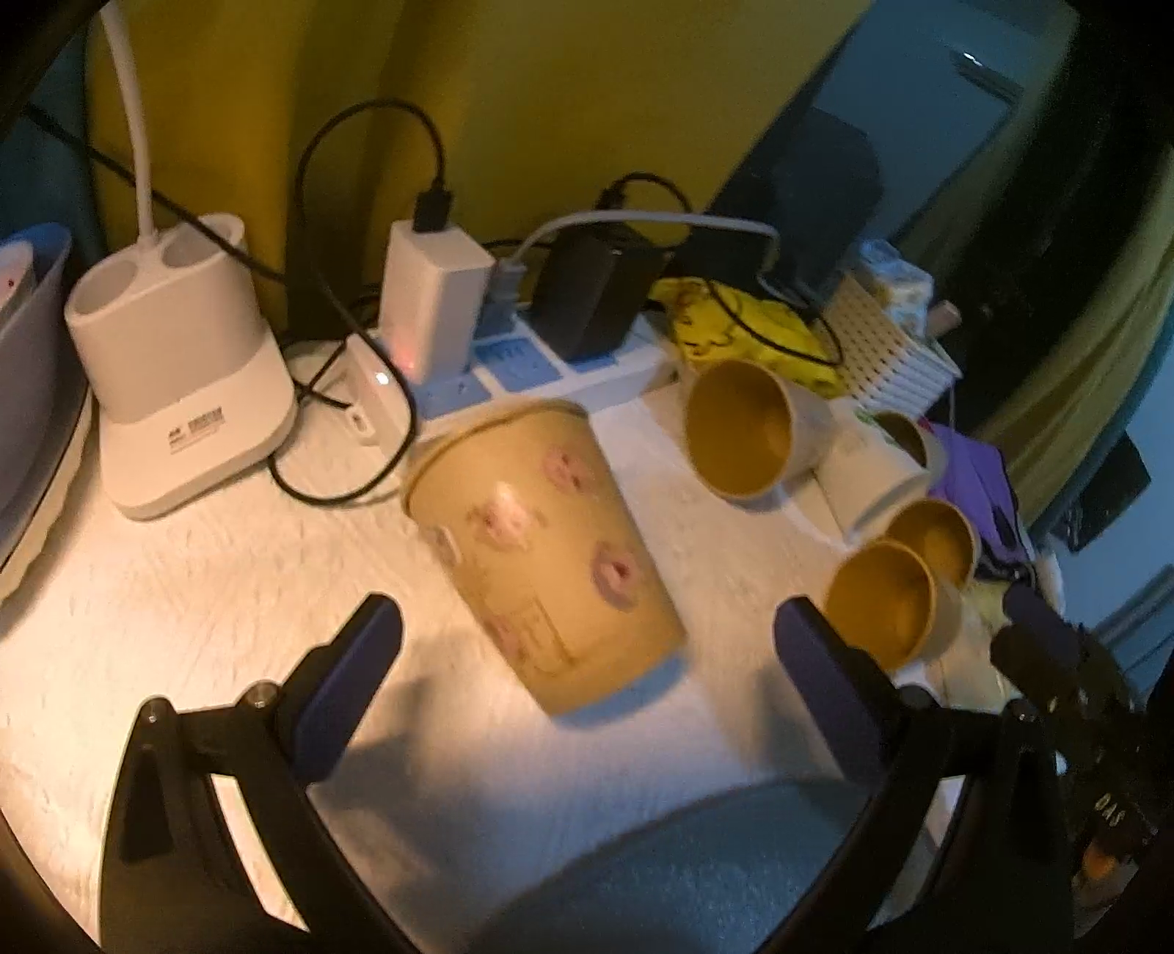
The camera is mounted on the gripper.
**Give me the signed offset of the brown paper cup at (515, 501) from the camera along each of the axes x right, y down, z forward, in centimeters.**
-1.9, 0.7, 12.0

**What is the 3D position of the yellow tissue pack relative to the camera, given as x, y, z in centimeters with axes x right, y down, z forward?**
7.2, -8.2, 25.1

